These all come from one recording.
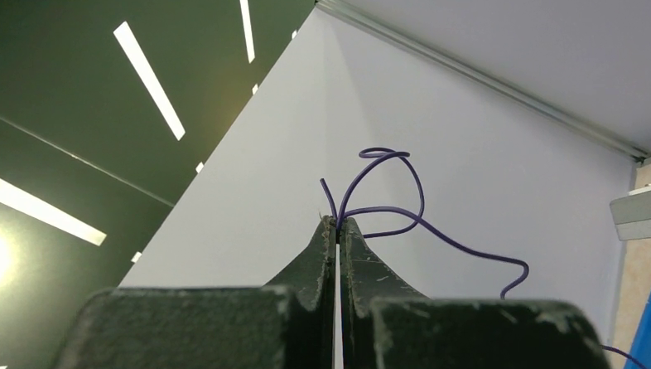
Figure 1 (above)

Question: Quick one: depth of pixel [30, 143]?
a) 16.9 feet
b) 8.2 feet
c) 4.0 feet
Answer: c)

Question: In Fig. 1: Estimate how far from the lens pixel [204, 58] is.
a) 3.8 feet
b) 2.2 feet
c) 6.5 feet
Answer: c)

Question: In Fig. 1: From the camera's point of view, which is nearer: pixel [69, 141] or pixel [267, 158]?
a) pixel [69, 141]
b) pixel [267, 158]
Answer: b)

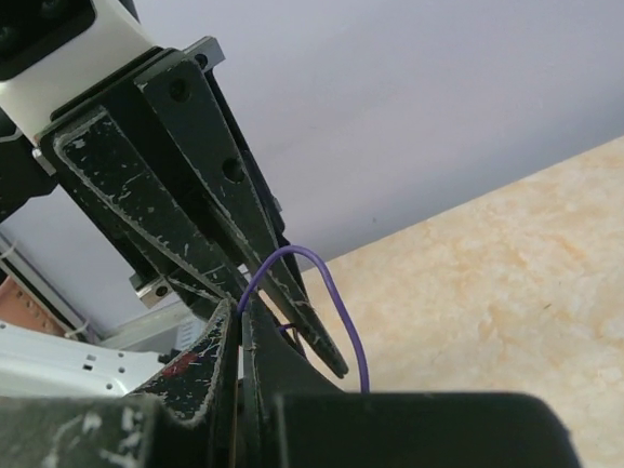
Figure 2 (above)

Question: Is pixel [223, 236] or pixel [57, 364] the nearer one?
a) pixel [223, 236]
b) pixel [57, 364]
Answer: a)

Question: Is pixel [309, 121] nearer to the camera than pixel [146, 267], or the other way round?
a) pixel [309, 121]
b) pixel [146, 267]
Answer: b)

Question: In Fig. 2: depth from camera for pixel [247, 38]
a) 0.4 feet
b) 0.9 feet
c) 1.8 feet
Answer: c)

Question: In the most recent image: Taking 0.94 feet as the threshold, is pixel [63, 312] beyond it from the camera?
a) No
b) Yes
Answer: b)

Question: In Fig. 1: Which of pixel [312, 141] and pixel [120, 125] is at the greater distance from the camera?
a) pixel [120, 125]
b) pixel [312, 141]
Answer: a)

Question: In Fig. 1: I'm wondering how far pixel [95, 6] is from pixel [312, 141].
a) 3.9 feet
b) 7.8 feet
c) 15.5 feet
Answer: a)

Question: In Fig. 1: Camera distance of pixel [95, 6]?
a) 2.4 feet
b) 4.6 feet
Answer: b)

